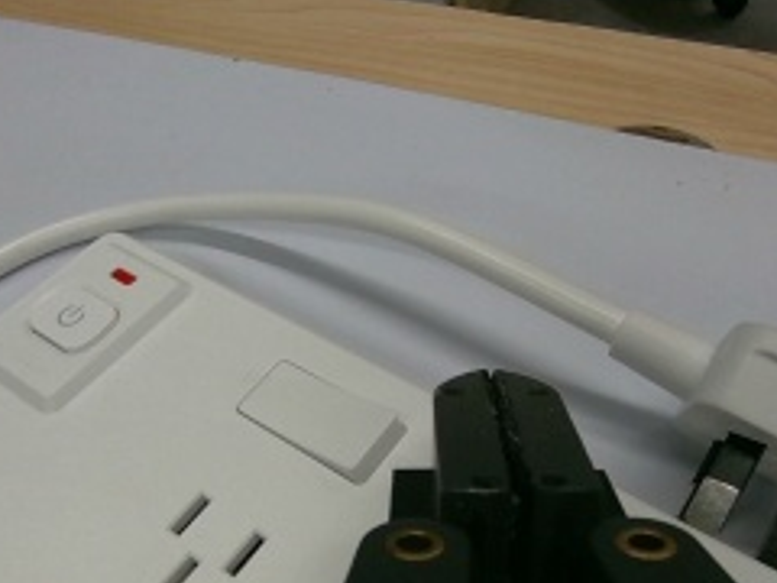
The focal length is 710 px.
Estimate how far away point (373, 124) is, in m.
0.222
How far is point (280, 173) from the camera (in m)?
0.210
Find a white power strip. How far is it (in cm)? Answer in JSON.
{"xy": [108, 493], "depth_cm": 12.0}
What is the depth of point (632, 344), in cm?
13.1
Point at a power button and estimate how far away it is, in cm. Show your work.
Pixel: (76, 315)
Opposite edges: (50, 340), (93, 296)
Size in pixels = sqrt((93 - 50)^2 + (340 - 296)^2) = 62 px
Physical size: about 1.2 cm
Distance from the camera = focal length * physical size / size in pixels = 710 * 1.2 / 62 = 13.7 cm
